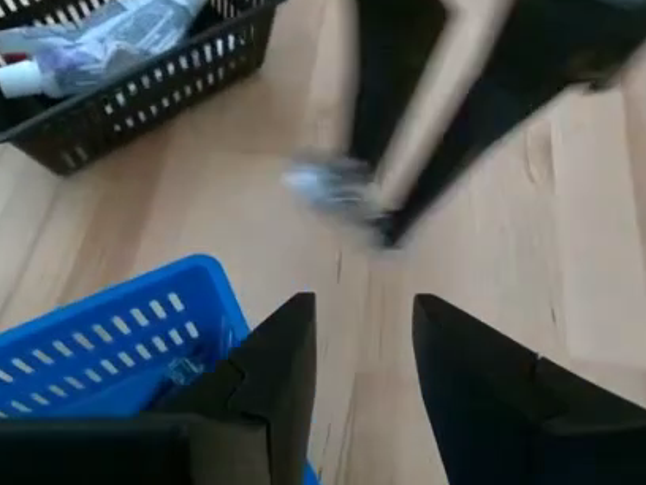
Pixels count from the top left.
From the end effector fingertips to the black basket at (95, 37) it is 10 in.
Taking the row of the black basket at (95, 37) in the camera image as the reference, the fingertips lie below it.
